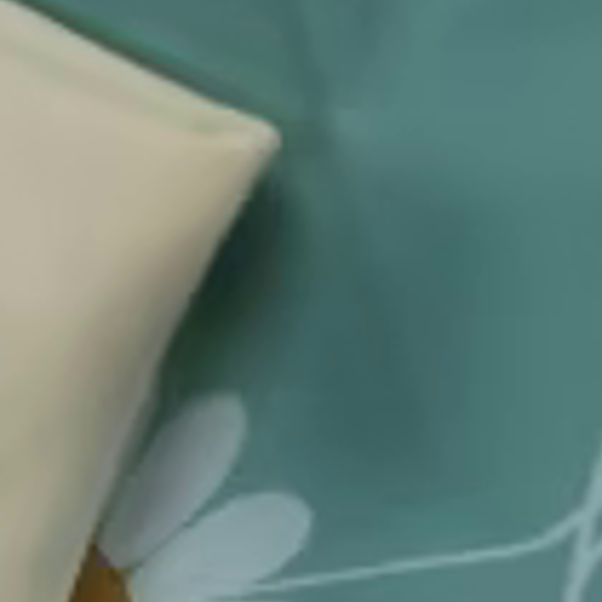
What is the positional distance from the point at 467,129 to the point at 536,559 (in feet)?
0.201

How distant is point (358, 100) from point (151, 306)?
4.5 centimetres

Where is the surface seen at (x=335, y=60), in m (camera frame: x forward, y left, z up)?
(0.198, -0.005, 0.034)

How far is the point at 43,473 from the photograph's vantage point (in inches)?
8.70

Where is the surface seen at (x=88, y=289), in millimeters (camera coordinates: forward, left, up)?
(209, 34, 2)

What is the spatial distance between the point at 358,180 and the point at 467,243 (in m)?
0.019

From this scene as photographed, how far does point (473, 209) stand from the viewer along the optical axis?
0.190 metres

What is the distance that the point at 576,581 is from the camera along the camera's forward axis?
0.619 ft

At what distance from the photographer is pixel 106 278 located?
20.8cm

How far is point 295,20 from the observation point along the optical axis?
0.200m

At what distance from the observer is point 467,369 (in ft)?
0.631

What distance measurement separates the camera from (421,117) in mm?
192

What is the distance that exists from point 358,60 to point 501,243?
0.034 metres

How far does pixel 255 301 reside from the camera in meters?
0.207

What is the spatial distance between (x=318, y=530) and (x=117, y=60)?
80 mm

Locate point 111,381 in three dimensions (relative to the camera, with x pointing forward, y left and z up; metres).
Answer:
(0.214, 0.031, -0.013)

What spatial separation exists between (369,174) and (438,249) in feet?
0.049

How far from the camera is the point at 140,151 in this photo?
203mm
